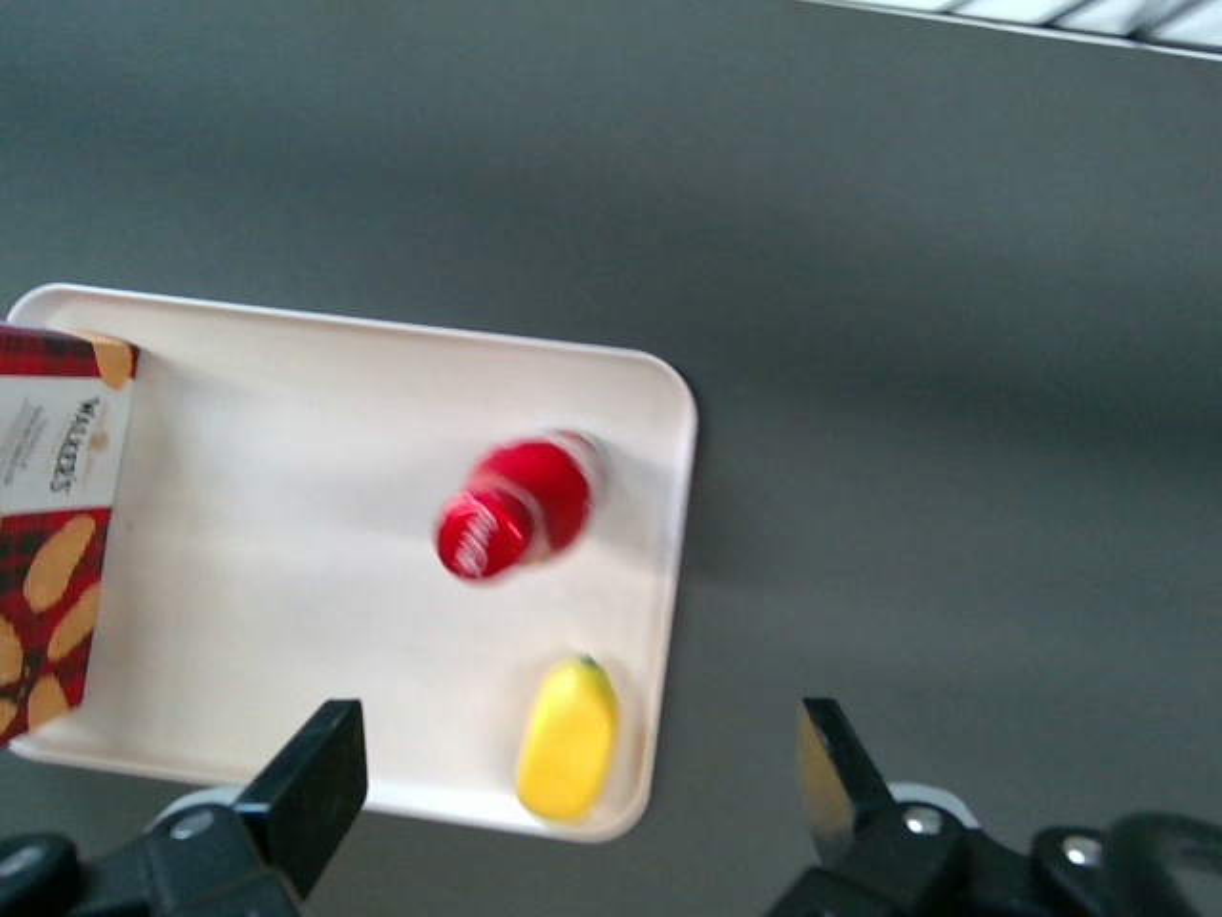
Query: Does the lemon fit in 2 cm of space side to side?
Result: Nope.
Query: Give me a length estimate for the lemon. Measure in centimetres.
Result: around 8.3 cm
Query: Please compare the lemon and the bottle and say which is nearer to the camera.
Result: The bottle is in front.
